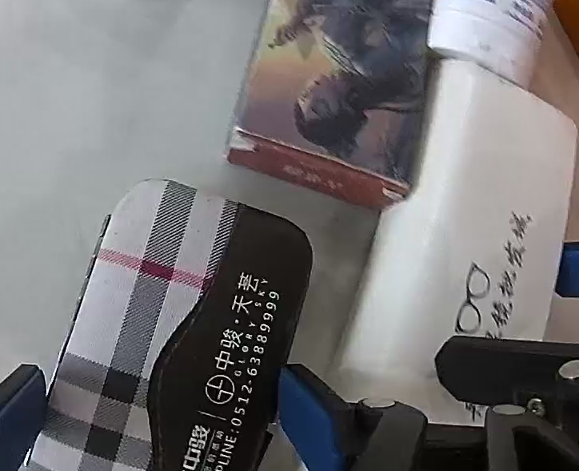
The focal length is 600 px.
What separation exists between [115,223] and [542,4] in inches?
6.53

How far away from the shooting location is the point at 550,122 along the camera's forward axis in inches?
7.59

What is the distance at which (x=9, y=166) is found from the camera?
175mm

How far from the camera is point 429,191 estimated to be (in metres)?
0.179

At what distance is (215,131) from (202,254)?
2.25 inches

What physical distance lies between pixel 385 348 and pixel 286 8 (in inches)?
4.30

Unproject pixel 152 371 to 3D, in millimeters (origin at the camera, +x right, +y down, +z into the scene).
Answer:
(-34, 34, 144)

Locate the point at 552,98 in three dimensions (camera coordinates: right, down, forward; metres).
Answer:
(0.117, -0.058, 0.239)

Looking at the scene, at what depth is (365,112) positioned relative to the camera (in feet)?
0.598

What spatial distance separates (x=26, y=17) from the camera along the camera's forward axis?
0.615ft

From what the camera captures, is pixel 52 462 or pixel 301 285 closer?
pixel 52 462

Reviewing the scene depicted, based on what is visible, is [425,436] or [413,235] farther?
[413,235]

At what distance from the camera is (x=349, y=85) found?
7.21 inches

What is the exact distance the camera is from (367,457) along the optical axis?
0.087 meters

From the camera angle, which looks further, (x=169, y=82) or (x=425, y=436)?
(x=169, y=82)

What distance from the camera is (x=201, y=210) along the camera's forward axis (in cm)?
15.7

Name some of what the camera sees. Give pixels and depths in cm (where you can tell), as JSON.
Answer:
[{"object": "picture-printed box", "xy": [341, 77], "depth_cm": 18.3}, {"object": "plaid-and-black glasses case", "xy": [173, 366]}]

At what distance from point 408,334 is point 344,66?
8.4 centimetres
